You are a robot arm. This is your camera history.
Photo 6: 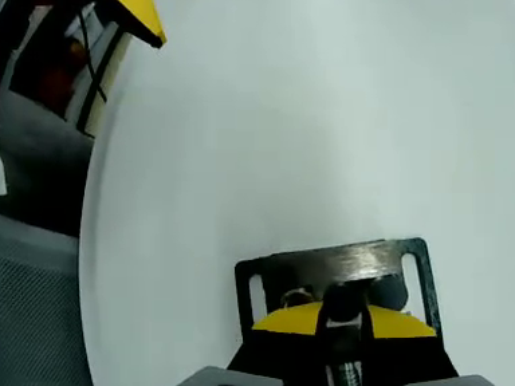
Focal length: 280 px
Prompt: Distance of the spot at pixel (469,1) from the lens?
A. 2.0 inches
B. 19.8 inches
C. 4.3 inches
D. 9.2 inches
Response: D

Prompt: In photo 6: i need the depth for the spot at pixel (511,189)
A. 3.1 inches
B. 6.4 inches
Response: B

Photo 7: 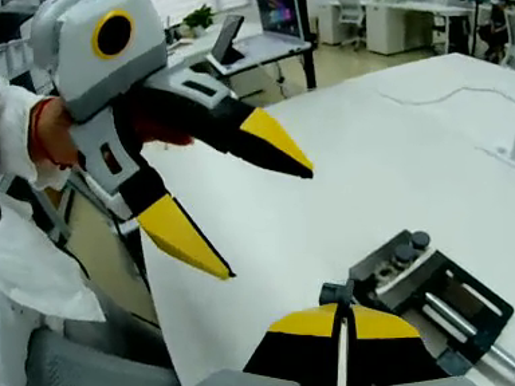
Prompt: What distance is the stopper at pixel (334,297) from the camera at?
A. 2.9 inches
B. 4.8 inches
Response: B

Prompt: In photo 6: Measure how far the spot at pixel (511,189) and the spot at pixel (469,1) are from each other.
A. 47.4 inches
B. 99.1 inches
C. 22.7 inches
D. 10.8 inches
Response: D

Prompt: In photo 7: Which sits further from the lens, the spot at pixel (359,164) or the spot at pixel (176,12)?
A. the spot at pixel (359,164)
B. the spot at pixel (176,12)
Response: B

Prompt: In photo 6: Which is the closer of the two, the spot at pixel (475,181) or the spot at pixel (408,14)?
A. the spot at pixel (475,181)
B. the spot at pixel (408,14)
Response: A

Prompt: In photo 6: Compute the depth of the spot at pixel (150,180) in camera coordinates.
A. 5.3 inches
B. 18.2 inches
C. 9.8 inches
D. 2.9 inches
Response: C

